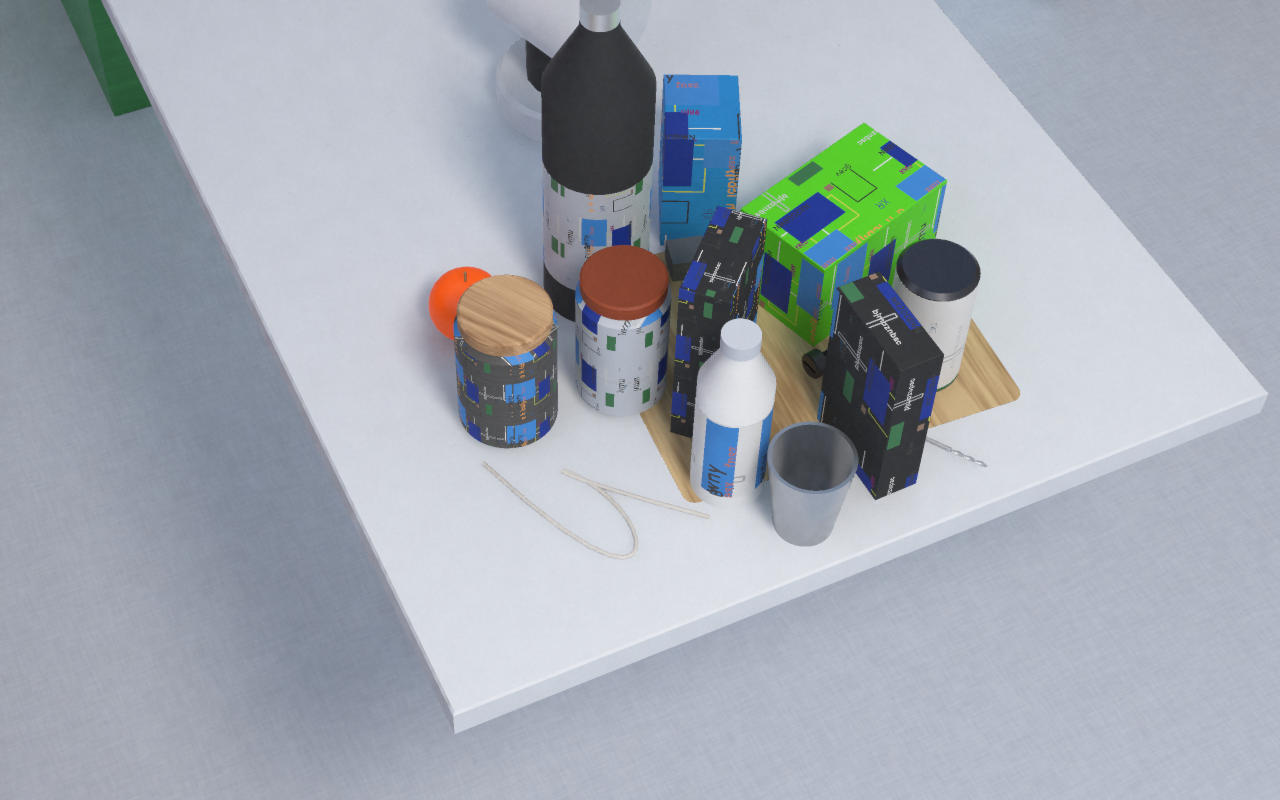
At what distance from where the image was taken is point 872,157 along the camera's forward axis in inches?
68.17

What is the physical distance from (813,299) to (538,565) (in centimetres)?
31.9

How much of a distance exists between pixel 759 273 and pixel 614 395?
151mm

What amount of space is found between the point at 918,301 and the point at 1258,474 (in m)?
1.10

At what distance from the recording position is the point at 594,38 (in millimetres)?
1526

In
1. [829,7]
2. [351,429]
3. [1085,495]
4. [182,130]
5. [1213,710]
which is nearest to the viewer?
[351,429]

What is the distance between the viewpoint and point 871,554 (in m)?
1.60

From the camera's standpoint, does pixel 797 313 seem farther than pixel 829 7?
No

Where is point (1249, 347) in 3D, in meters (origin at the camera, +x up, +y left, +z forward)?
(0.068, -0.787, 2.681)

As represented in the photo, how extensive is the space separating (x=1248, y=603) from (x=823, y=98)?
0.91 m

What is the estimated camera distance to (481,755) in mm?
2278

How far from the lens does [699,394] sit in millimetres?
1539

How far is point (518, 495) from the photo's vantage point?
1618 mm

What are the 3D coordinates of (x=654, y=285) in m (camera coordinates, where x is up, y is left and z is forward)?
(0.087, -0.011, 1.586)

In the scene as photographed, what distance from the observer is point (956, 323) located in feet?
5.35

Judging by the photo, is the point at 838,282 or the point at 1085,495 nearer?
the point at 838,282

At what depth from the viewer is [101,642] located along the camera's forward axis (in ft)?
7.73

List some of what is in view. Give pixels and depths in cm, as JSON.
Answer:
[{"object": "block", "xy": [680, 255], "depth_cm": 175.6}, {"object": "box", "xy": [879, 382], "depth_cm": 154.3}]
